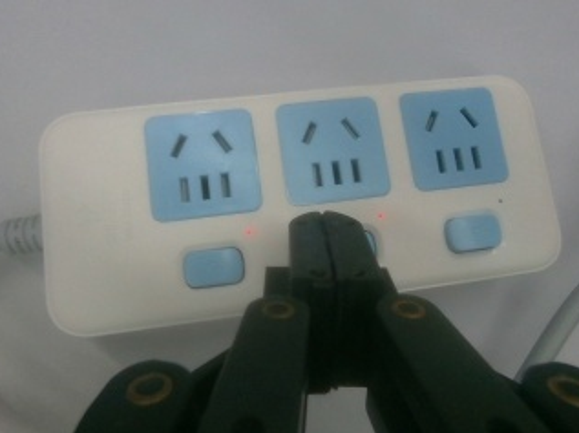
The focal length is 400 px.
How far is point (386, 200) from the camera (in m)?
0.129
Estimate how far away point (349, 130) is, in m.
0.131
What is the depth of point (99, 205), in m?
0.121
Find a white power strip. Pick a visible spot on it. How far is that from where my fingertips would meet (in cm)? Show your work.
Where the fingertips would meet: at (317, 242), depth ~ 11.2 cm
White power strip: at (302, 196), depth ~ 12.6 cm
Forward = object depth - fingertip depth = 12.6 - 11.2 = 1.4 cm
Right of the fingertips ~ -0.4 cm
Down from the fingertips ~ -1.4 cm
Straight-line distance = sqrt(forward**2 + right**2 + down**2) = sqrt(1.4**2 + (-0.4)**2 + (-1.4)**2) = 2.0 cm
